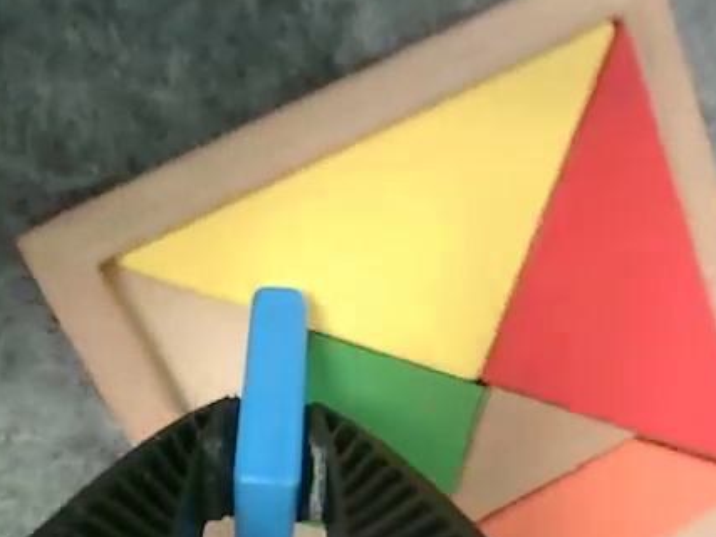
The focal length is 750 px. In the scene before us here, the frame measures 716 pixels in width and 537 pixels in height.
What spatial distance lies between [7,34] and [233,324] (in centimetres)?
6.1

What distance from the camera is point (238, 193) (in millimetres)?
130

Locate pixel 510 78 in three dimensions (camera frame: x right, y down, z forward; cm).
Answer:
(2.7, -3.4, 13.8)

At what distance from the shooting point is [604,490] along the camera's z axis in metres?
0.154

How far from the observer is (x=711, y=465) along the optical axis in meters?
0.161

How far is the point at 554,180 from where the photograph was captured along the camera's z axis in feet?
0.471

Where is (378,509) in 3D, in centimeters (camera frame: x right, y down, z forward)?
(0.3, 3.2, 10.1)

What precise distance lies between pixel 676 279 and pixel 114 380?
10.9 centimetres

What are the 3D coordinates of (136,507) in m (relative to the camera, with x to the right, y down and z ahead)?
(-0.029, 0.031, 0.096)

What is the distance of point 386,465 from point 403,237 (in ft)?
0.145

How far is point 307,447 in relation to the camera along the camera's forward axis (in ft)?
0.381

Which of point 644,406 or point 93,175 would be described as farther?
point 644,406

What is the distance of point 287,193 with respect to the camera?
0.433 ft

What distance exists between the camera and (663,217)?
15.0 centimetres

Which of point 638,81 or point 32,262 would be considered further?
point 638,81

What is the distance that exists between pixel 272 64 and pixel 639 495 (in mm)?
112

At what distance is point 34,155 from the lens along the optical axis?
5.02 inches

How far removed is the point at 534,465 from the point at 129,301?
0.274 feet

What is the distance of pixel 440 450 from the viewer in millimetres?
144

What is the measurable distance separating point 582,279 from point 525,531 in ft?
0.168

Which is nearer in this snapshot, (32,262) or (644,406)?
(32,262)
